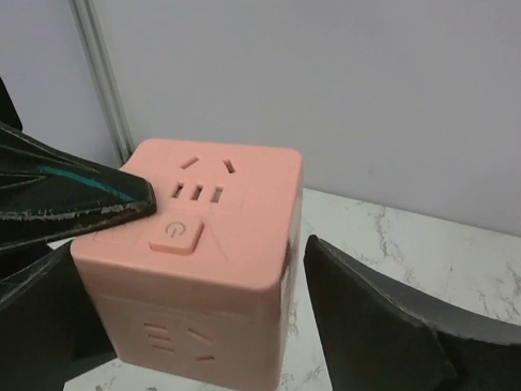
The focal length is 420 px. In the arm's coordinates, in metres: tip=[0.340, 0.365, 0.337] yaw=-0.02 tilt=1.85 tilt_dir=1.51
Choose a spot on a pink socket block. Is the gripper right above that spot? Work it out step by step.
Pink socket block: at (189, 282)
Going straight down, the gripper lands at: (196, 250)
Gap right in the image ≈ 0.002 m
Gap up in the image ≈ -0.038 m
Image right, in the arm's axes = (cos(yaw), sin(yaw)) = (cos(-0.02), sin(-0.02)) = (1.000, -0.020)
Image up, in the arm's axes = (-sin(yaw), cos(yaw)) = (0.020, 1.000)
Move = gap right · image right + gap up · image up = 0.002 · (1.000, -0.020) + (-0.038) · (0.020, 1.000) = (0.001, -0.038) m
Target = tip + move = (0.340, 0.365) + (0.001, -0.038) = (0.341, 0.327) m
Distance to move = √(0.001² + (-0.038)²) = 0.038 m
Lined up (within 0.02 m)? 0.038 ≥ 0.02, so no
